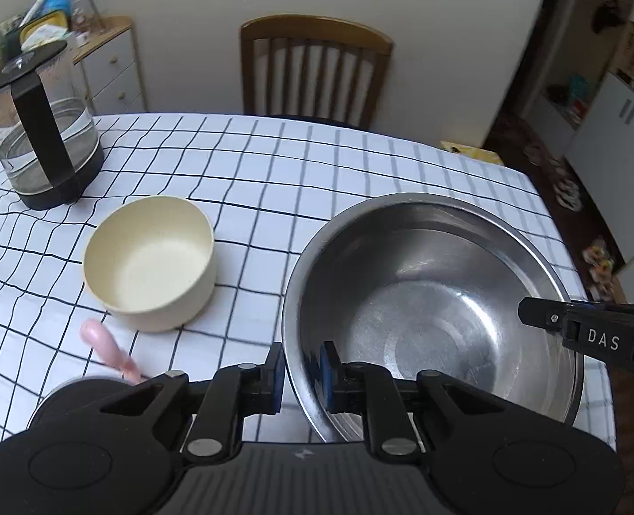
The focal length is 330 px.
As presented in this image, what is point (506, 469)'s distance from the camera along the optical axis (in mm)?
46

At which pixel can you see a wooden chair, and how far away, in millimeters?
[315,69], 938 millimeters

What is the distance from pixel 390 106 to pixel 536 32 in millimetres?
2160

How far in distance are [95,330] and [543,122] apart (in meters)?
3.012

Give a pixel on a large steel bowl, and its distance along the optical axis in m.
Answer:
(430,303), 0.212 m

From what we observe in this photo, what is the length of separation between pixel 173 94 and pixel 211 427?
123.5cm

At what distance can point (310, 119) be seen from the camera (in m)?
1.046

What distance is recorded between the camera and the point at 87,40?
2.097 ft

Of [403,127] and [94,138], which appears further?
[403,127]

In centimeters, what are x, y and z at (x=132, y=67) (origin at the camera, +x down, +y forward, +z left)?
(-65.0, 85.6, 60.9)

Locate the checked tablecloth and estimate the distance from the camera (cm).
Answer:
(262, 188), 35.7 cm

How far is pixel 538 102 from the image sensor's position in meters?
2.112

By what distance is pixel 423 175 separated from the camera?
1.355 ft

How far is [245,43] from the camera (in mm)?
805

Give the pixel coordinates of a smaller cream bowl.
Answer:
(151, 263)

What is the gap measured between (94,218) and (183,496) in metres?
0.354

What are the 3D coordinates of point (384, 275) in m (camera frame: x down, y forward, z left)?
(0.012, 0.213, -0.044)

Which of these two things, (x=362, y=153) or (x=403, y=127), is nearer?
(x=362, y=153)

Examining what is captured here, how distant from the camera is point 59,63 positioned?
220mm

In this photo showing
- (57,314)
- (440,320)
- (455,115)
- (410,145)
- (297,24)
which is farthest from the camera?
(455,115)

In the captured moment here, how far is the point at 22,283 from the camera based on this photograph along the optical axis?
9.60 inches

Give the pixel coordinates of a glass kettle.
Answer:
(41, 140)
